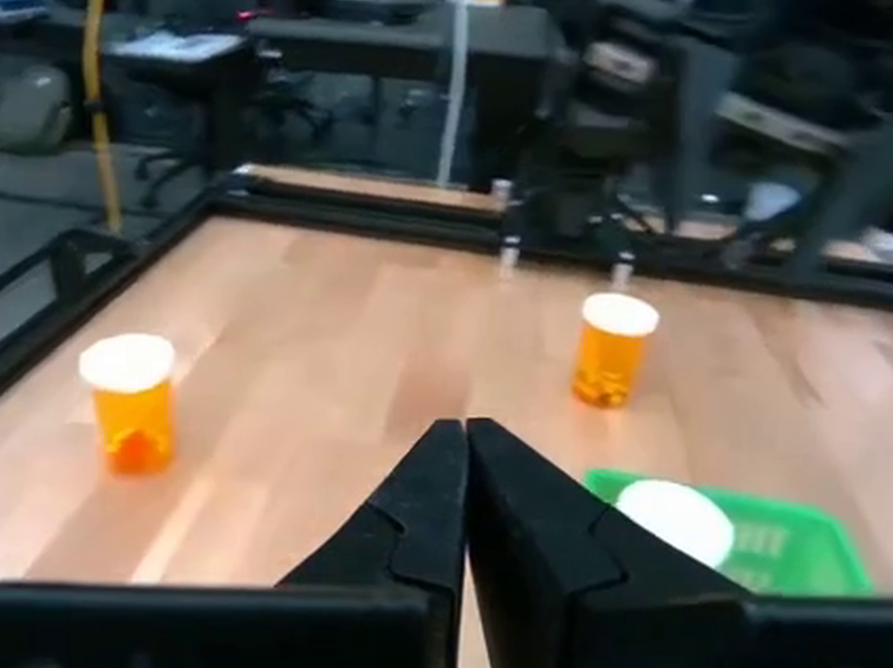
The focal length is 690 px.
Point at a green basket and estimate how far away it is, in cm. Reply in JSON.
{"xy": [792, 558], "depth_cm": 30.6}
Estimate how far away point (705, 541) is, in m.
0.274
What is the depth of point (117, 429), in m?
0.369
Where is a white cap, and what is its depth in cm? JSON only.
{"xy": [128, 359], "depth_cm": 36.4}
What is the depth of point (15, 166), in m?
3.457
